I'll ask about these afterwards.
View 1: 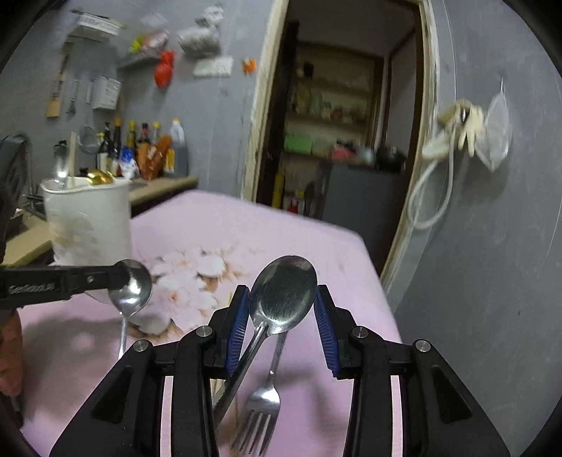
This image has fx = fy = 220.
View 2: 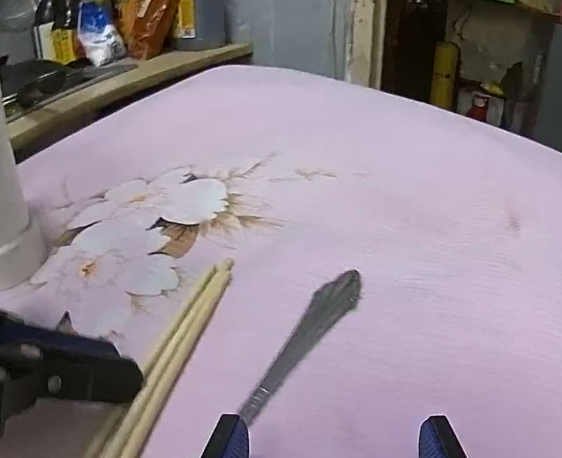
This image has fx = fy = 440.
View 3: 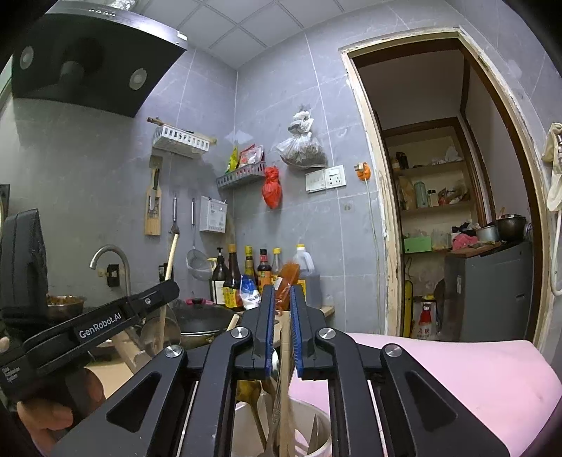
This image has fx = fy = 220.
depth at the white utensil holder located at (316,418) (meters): 0.086
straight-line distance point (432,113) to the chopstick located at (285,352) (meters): 2.337
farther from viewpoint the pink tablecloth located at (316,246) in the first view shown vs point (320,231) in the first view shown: point (320,231) in the first view shown
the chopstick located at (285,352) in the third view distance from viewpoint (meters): 0.117
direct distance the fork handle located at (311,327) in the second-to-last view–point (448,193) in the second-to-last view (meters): 0.148
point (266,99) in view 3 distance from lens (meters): 1.050
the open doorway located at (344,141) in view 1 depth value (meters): 1.909
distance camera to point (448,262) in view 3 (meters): 1.055
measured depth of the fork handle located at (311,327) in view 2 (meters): 0.176
